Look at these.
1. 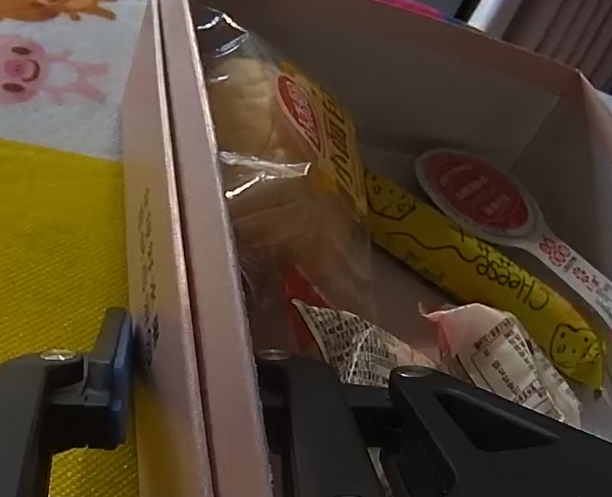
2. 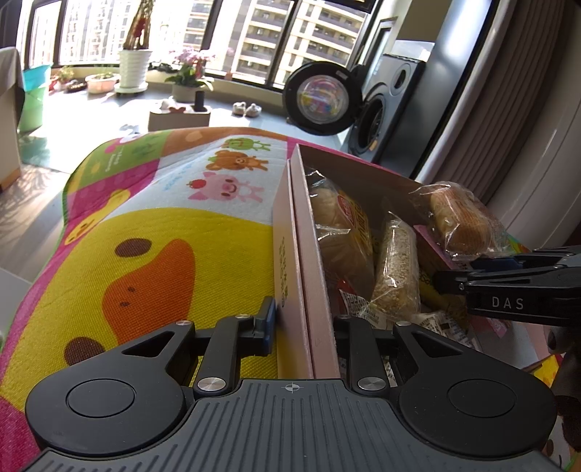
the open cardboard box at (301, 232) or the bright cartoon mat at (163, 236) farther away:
the bright cartoon mat
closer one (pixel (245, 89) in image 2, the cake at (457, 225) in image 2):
the cake at (457, 225) in image 2
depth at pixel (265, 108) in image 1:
16.8 centimeters
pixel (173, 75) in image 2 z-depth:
188.0 centimeters
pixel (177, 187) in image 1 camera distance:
12.5 centimeters
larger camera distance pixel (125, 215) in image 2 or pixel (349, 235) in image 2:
pixel (125, 215) in image 2
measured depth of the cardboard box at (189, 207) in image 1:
11.8 centimeters
